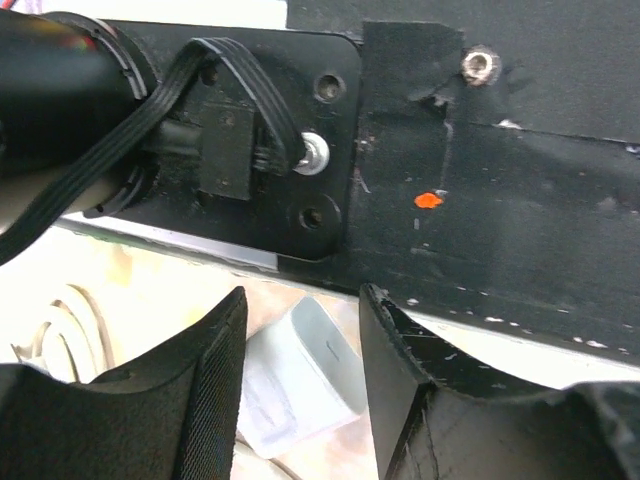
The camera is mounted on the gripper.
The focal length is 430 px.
Q1. Work out which of the spot at 584,317 and the spot at 259,323 is closer to the camera. Reply in plain English.
A1. The spot at 584,317.

Q2. Where along the depth axis is the spot at 402,435, counting from the camera? (Unit: cm) Reply in plain English.
A2. Around 8.6 cm.

Q3. distance from camera to the spot at 74,35? (Unit: cm) Reply in plain English.
A3. 12.3 cm, roughly.

Q4. Tell me whether the spot at 460,184 is closer to the camera than the spot at 57,338.
A4. yes

Q5. Depth estimate for the spot at 358,221, please. (Unit: cm) Reply in plain English.
A5. That's 14.4 cm.

